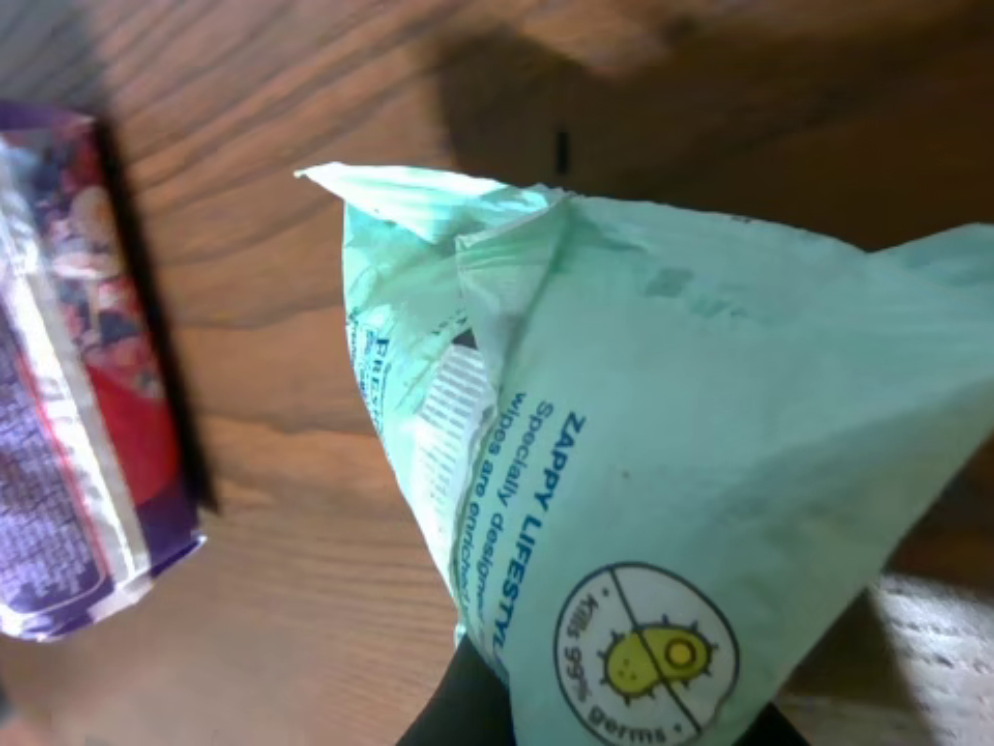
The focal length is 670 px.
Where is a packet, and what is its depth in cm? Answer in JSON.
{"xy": [54, 500], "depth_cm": 15.9}
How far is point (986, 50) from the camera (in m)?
0.06
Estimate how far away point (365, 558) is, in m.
0.16
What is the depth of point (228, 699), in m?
0.25
